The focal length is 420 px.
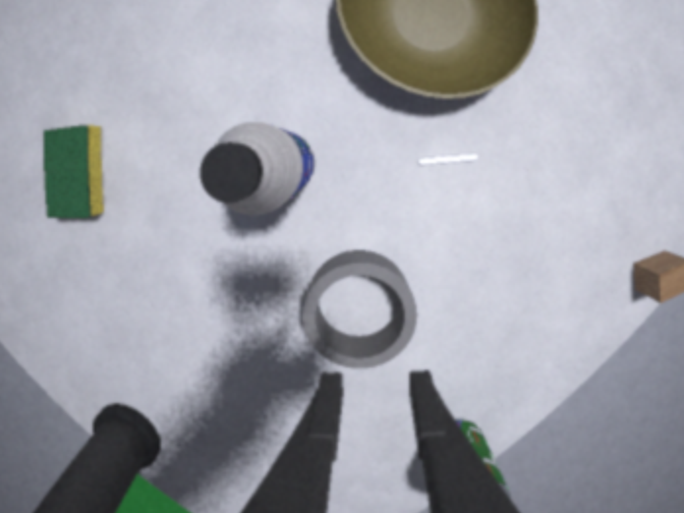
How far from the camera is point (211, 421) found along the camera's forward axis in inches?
17.24

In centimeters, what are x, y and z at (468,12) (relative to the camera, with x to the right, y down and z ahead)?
(11.3, -22.3, 32.9)

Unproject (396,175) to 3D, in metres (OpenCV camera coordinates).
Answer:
(0.048, -0.072, 0.371)

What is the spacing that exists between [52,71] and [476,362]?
0.548m

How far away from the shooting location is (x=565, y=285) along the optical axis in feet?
1.294

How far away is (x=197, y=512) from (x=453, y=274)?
0.456m

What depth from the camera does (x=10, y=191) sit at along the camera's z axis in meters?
0.378

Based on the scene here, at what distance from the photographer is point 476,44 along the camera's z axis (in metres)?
0.333

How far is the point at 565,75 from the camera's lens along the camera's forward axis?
343 mm

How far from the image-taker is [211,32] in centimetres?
34.1

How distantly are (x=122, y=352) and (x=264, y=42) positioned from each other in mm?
353

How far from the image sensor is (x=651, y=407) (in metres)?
1.325

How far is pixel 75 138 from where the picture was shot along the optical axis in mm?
335
